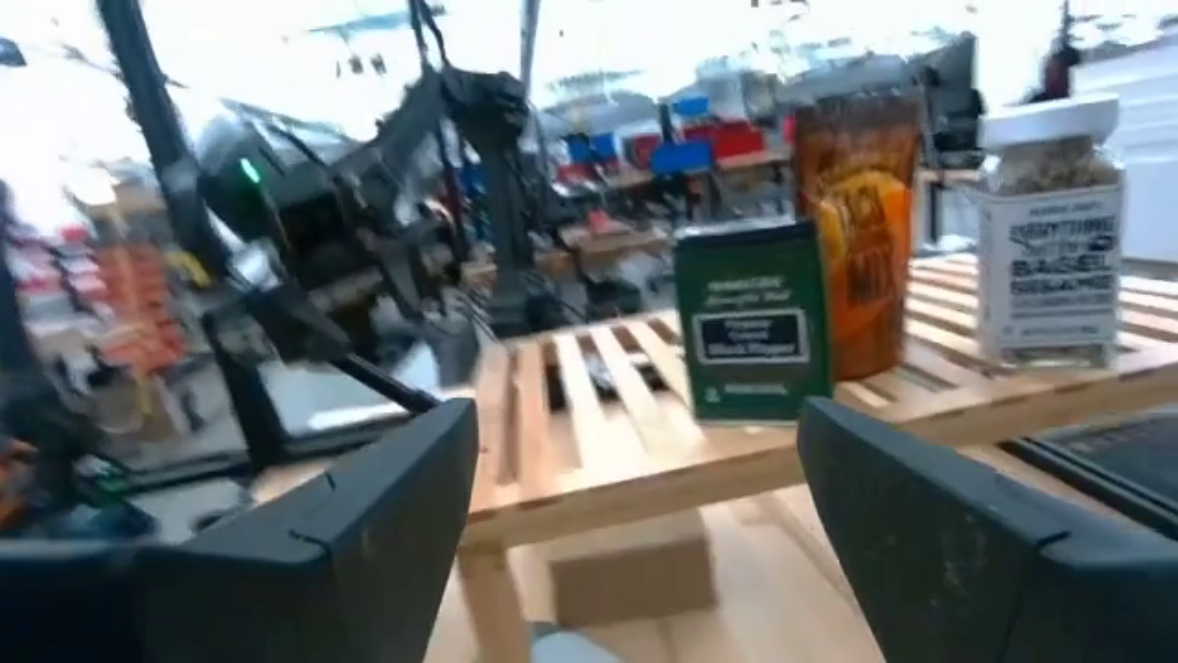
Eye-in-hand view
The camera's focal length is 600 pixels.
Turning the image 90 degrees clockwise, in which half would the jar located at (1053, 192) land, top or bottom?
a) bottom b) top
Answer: a
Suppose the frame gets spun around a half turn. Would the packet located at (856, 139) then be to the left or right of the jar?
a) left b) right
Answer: b
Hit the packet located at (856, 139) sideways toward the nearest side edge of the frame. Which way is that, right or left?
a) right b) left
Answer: a
